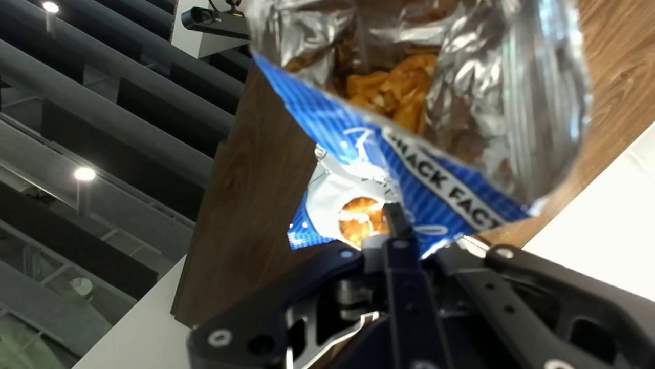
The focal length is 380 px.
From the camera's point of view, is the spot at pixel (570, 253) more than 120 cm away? no
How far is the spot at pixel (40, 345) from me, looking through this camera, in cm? 269
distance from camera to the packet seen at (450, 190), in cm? 12
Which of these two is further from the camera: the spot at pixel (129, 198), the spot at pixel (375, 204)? spot at pixel (129, 198)
